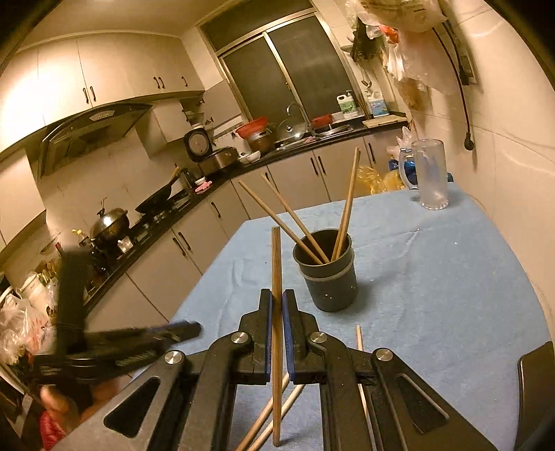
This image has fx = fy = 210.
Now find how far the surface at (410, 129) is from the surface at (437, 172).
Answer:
The distance is about 96.3cm.
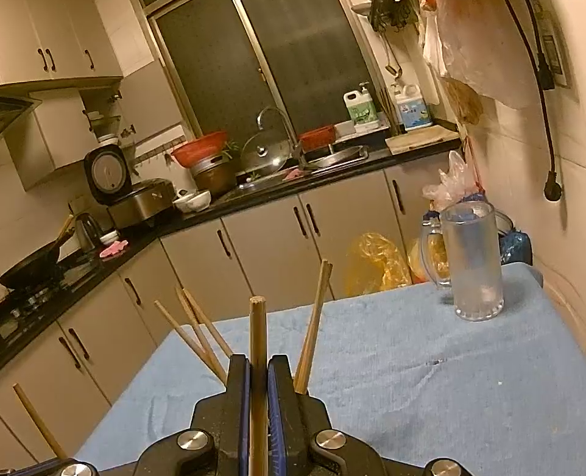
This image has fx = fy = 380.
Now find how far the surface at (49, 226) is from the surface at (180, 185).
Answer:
The distance is about 82.2cm.
